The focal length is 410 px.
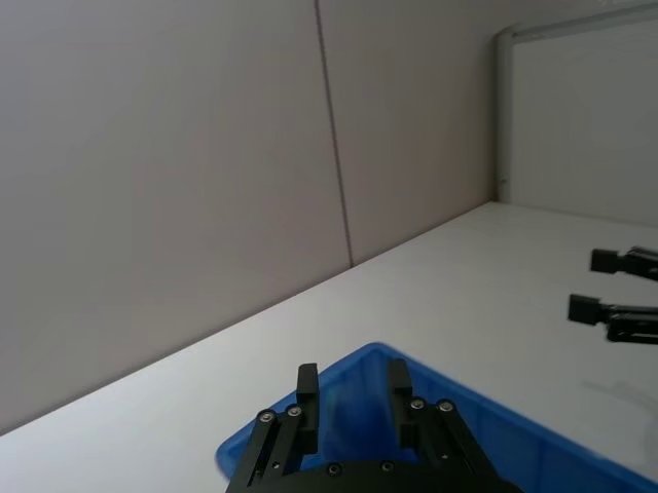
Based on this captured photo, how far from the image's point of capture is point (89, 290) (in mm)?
463

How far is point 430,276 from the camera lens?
0.647m

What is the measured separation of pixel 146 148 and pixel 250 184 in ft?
0.465

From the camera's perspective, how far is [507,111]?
83.8cm

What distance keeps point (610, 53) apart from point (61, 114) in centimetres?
81.4

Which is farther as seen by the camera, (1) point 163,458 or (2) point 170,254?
(2) point 170,254

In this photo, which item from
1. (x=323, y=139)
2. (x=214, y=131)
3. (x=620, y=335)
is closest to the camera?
(x=620, y=335)

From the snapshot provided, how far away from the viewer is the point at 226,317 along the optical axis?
1.916 feet

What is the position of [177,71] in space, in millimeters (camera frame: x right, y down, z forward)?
(-181, -199, 474)

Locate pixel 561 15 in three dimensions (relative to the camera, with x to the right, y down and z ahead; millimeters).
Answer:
(407, -397, 707)

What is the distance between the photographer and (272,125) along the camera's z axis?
1.853ft

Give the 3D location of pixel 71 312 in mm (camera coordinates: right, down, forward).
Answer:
(-294, 82, 456)

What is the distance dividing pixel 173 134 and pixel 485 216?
643mm

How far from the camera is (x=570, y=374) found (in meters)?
0.423

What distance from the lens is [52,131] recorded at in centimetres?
41.2

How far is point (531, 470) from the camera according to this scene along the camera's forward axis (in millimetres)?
286

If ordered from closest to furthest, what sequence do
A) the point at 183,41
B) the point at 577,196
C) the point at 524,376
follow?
the point at 524,376
the point at 183,41
the point at 577,196

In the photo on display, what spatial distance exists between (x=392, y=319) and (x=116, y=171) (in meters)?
0.387

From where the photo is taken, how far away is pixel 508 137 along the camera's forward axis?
2.805ft

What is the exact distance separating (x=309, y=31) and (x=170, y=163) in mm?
273

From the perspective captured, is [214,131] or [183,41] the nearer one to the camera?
[183,41]

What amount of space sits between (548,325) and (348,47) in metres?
0.482

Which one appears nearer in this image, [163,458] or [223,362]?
[163,458]
